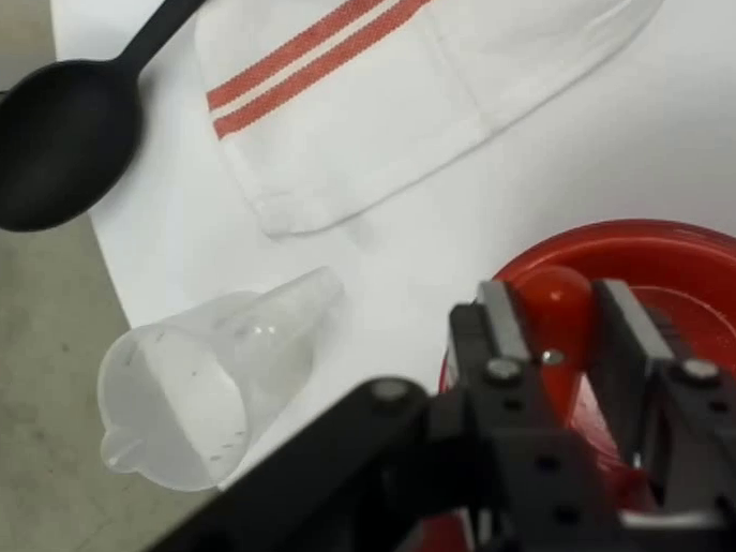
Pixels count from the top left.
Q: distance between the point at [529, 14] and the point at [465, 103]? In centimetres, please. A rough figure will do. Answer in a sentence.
Between the point at [529, 14] and the point at [465, 103], the distance is 5 centimetres.
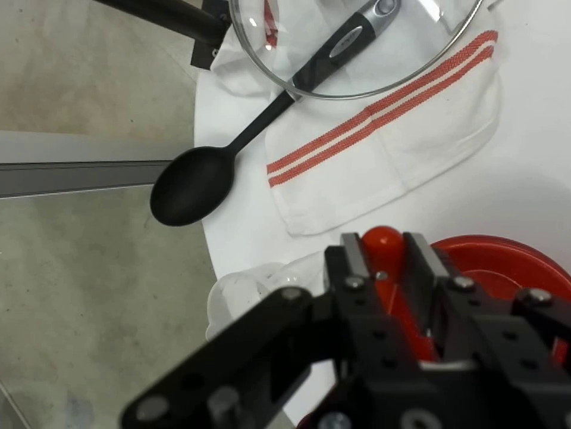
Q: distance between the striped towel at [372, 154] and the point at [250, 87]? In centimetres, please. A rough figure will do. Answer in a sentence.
Between the striped towel at [372, 154] and the point at [250, 87], the distance is 16 centimetres.
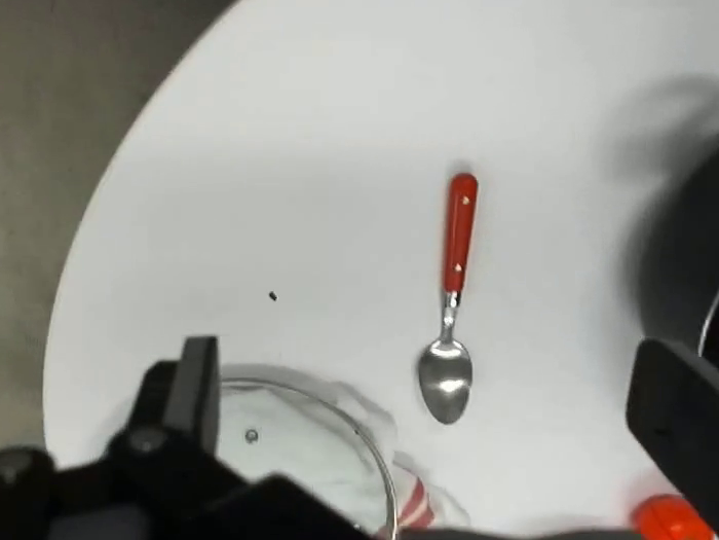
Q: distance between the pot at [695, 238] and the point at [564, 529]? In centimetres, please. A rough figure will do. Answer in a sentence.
Between the pot at [695, 238] and the point at [564, 529], the distance is 30 centimetres.
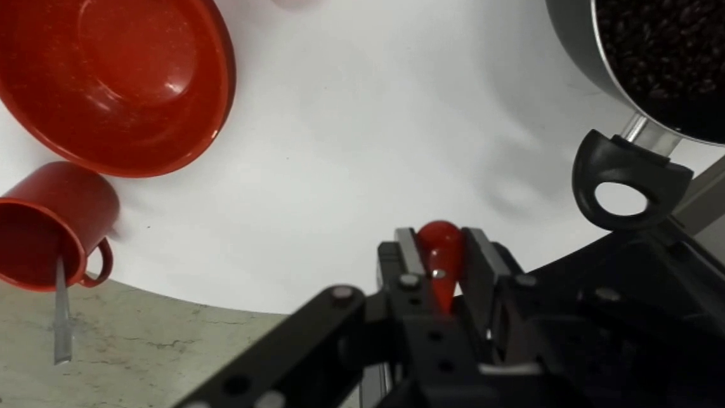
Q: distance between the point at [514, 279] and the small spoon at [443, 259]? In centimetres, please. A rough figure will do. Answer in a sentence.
Between the point at [514, 279] and the small spoon at [443, 259], the distance is 3 centimetres.
